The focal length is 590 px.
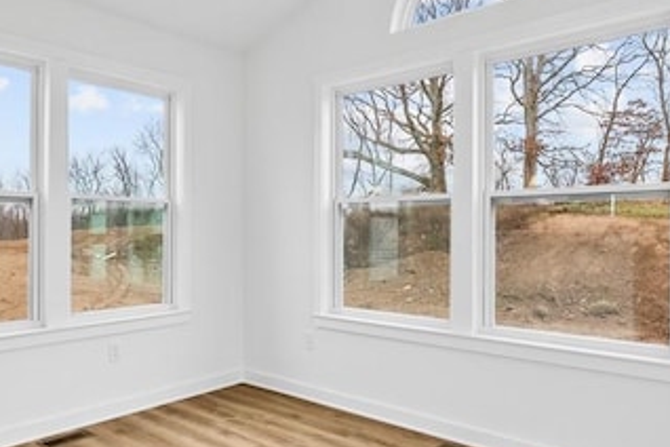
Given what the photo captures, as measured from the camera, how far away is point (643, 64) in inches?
121

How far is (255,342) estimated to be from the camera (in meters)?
4.49

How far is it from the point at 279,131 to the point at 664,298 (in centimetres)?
260

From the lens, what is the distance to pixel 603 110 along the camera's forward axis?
3.17 m

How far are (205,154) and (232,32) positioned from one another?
90 centimetres

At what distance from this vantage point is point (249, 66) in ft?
15.0

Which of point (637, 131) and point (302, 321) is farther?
point (302, 321)

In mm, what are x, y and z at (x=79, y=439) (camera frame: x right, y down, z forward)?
(-1466, 1232, 3187)

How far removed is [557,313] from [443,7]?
1.89 m

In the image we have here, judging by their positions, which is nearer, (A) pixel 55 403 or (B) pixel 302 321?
(A) pixel 55 403

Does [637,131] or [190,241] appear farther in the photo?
[190,241]

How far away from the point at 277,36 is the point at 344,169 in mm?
1130

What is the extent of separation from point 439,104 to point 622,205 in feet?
3.90

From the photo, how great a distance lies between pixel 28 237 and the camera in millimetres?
3272

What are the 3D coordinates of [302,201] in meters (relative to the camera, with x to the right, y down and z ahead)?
(-0.25, -0.15, 4.21)

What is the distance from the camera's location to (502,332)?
3412mm

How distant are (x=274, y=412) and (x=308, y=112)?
2052 mm

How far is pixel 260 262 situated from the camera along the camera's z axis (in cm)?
445

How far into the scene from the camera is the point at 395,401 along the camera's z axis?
12.2ft

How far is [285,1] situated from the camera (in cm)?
413

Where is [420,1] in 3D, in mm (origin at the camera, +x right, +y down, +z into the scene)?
(500, -1363, 3802)
